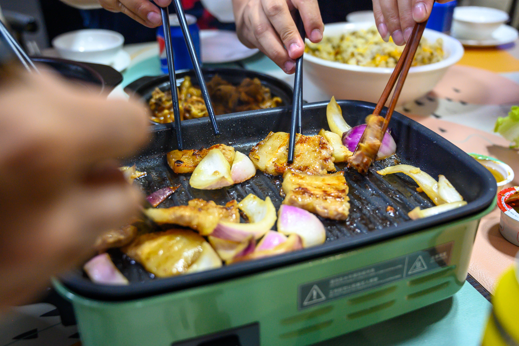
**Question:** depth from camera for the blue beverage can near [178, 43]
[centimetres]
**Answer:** 75.7 cm

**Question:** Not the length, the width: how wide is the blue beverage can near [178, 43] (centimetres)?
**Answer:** 6.9 cm

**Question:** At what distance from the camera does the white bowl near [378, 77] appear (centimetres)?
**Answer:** 60.6 cm

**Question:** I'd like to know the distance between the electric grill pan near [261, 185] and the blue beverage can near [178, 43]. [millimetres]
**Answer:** 399 mm

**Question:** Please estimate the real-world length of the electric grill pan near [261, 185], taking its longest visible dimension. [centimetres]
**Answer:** 37.9 cm

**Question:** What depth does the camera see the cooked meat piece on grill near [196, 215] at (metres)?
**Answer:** 0.368 m

